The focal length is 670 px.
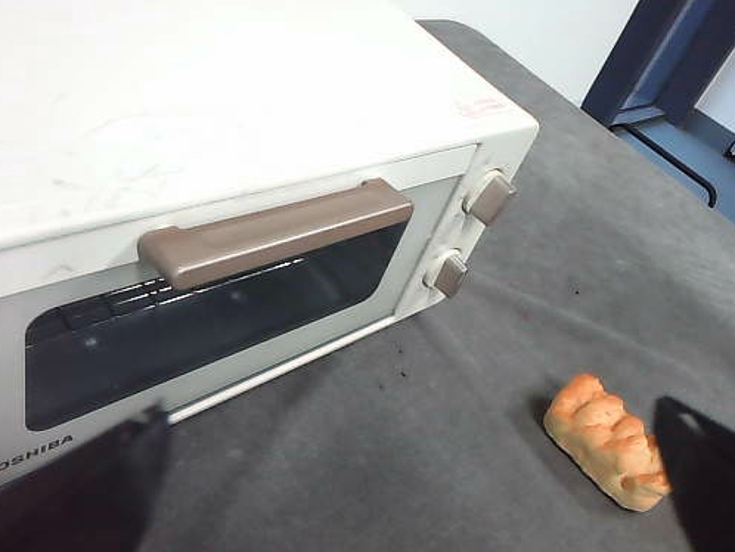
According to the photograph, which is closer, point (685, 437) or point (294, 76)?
point (685, 437)

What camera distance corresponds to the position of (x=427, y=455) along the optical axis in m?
0.474

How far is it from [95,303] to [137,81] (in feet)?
0.354

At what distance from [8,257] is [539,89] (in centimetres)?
92.8

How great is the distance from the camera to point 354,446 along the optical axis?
1.513 ft

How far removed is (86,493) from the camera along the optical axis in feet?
0.324

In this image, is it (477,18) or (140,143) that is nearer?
(140,143)

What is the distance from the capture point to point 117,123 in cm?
29.5

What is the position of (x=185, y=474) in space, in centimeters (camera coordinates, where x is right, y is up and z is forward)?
(-10.8, -11.8, 41.2)

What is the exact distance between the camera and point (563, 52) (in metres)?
1.471

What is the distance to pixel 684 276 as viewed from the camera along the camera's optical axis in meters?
0.761

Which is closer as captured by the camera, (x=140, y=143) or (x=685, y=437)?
(x=685, y=437)

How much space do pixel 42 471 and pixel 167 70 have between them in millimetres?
277

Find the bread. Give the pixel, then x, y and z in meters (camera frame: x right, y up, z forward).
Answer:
[605, 440], at (0.174, -0.121, 0.484)

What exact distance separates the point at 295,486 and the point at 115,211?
234 mm

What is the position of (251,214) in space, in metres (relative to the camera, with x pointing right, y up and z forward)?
(-0.051, 0.027, 0.301)

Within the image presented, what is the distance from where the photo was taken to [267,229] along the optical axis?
296 mm

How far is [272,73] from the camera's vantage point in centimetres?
37.0
